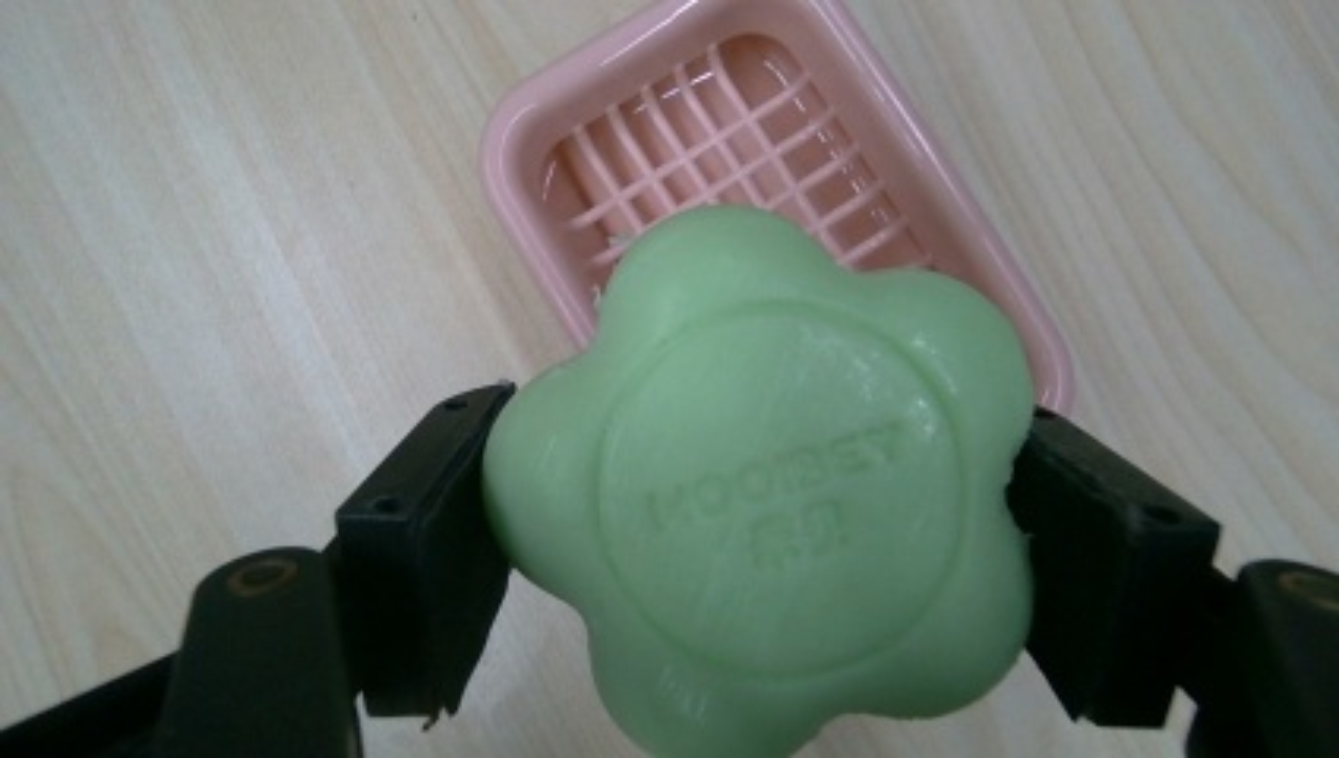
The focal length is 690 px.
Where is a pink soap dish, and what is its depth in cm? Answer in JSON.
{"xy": [731, 102], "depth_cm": 15.3}
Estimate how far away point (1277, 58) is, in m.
0.175
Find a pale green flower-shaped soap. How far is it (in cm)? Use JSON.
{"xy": [746, 469], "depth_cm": 6.8}
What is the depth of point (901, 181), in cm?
14.6
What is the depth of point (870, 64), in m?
0.141
